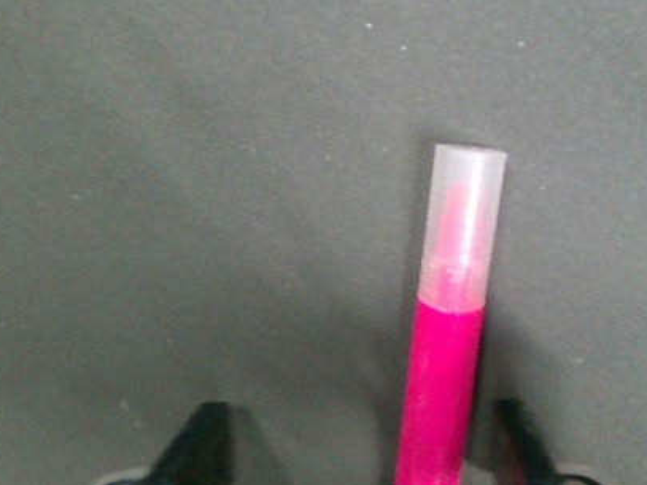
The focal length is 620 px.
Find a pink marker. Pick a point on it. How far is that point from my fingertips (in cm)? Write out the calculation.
Where the fingertips would meet: pixel (362, 454), depth ~ 16.4 cm
Pink marker: pixel (445, 374), depth ~ 14.0 cm
Ahead = object depth - fingertip depth = 14.0 - 16.4 = -2.4 cm
Right of the fingertips ~ 2.1 cm
Down from the fingertips ~ -2.8 cm
Total distance = sqrt(ahead**2 + right**2 + down**2) = sqrt((-2.4)**2 + 2.1**2 + (-2.8)**2) = 4.2 cm
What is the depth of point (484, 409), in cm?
15.1
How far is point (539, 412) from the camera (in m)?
0.149
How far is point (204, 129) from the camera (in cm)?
14.6
